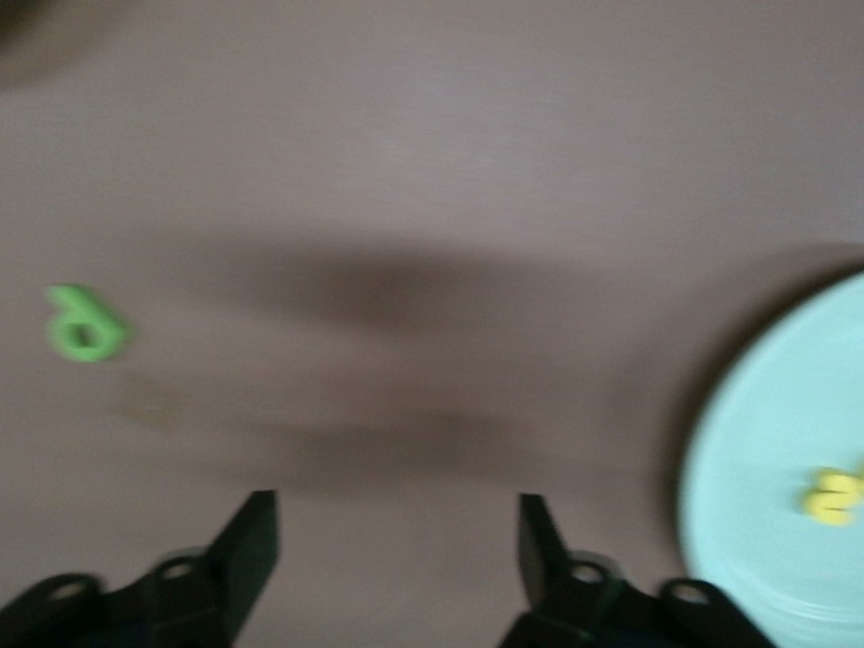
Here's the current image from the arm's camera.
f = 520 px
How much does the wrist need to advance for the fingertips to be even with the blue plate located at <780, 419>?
0.066m

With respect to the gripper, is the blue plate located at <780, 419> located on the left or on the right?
Right

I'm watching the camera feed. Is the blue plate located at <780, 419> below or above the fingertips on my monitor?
Above

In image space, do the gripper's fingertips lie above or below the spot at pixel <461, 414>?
Below

